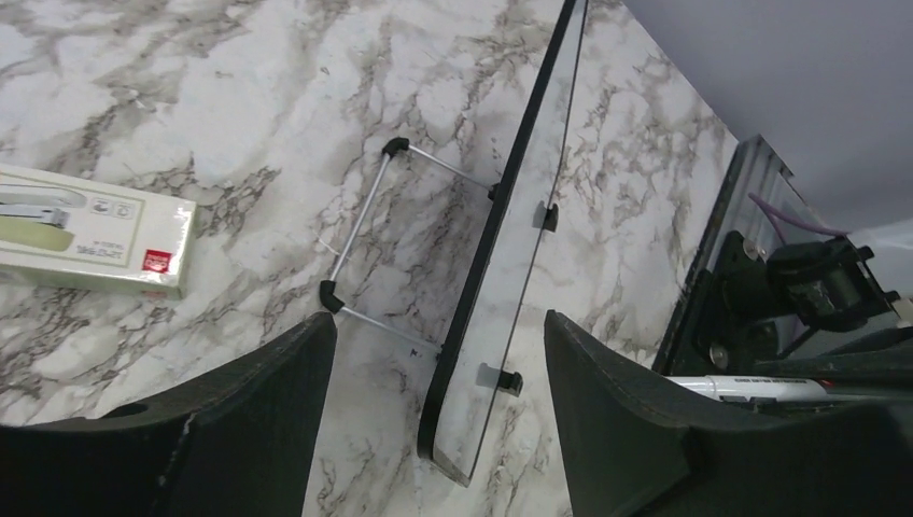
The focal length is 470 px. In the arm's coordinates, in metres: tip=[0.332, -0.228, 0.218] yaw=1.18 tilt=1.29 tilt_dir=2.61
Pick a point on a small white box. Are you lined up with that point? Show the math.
Small white box: at (87, 232)
Where the gripper would land if lowered vertically: (316, 392)
Offset right in the picture ≈ -0.136 m
Offset up in the picture ≈ 0.071 m
Picture right, in the arm's axes = (cos(yaw), sin(yaw)) = (cos(1.18), sin(1.18)) = (0.381, 0.925)
Picture up, in the arm's axes = (-sin(yaw), cos(yaw)) = (-0.925, 0.381)
Move = offset right × picture right + offset up × picture up = -0.136 × (0.381, 0.925) + 0.071 × (-0.925, 0.381) = (-0.117, -0.099) m
New position = tip + move = (0.332, -0.228) + (-0.117, -0.099) = (0.215, -0.327) m
Length of the move = √((-0.117)² + (-0.099)²) = 0.153 m
Lined up (within 0.02 m)? 0.153 ≥ 0.02, so no
